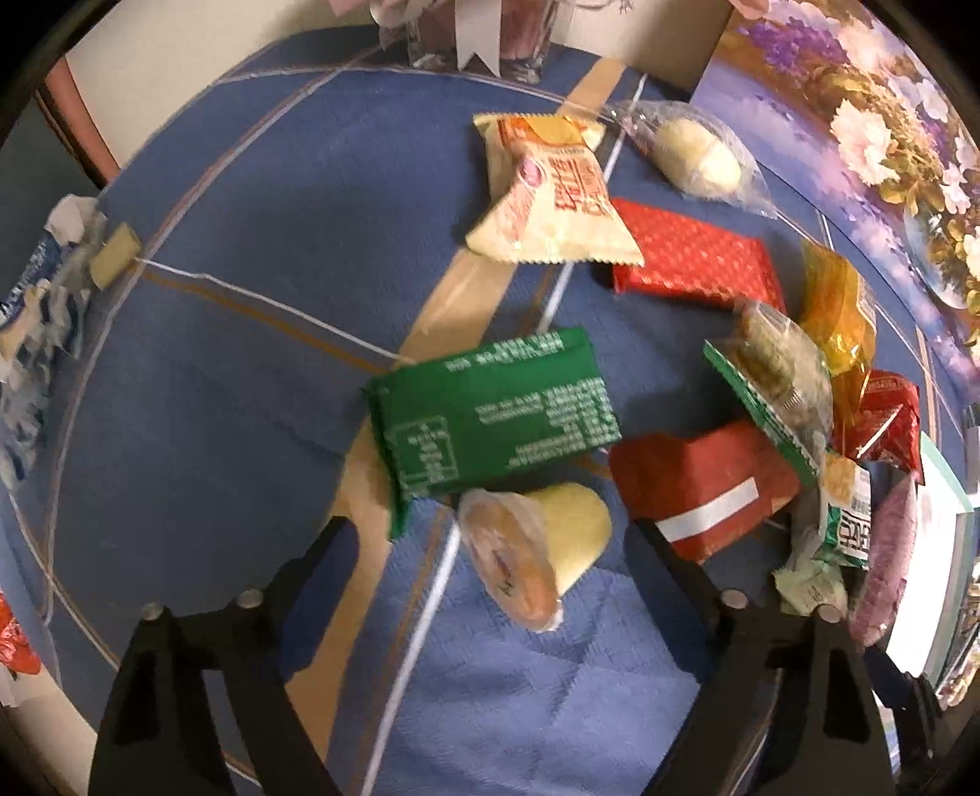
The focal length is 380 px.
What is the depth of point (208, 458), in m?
0.122
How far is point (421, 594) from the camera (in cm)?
11.8
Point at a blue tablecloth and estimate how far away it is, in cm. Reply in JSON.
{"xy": [245, 307], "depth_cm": 13.8}
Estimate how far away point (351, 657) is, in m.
0.110
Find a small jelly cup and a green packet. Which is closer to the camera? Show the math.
Small jelly cup: pixel (533, 551), depth: about 8.7 cm
Green packet: pixel (490, 411), depth: about 11.0 cm
Comparison: 8.7 < 11.0
Closer to the camera: small jelly cup
